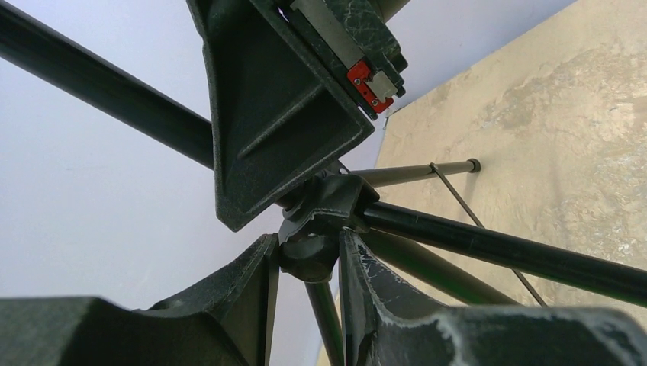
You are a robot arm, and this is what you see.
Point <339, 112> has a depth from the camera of 0.12 m.
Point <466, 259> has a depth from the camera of 0.37 m.
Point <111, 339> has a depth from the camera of 0.04 m.
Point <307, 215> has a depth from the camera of 0.14 m.
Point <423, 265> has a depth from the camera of 0.16 m.
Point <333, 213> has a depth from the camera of 0.14 m.
